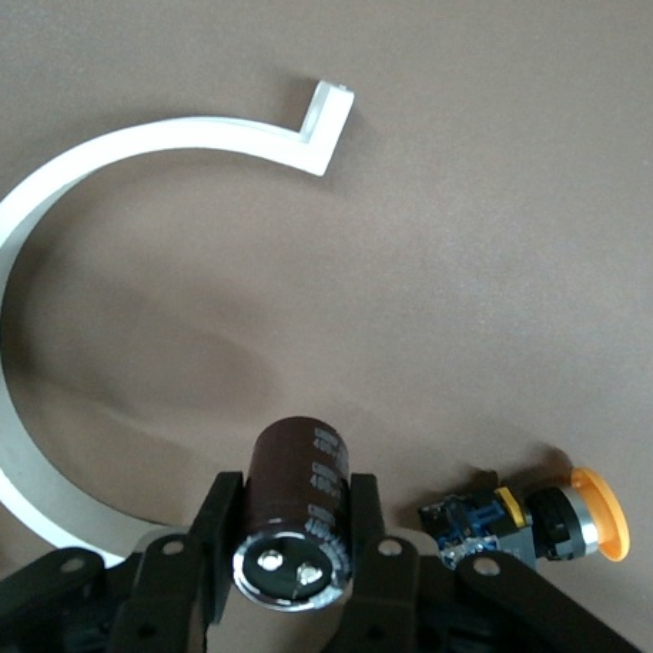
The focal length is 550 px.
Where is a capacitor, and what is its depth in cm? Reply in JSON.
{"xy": [291, 559], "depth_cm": 12.9}
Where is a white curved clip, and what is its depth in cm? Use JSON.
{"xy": [66, 516], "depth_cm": 18.8}
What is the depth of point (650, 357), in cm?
23.4
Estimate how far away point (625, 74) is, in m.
0.195
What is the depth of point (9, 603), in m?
0.098
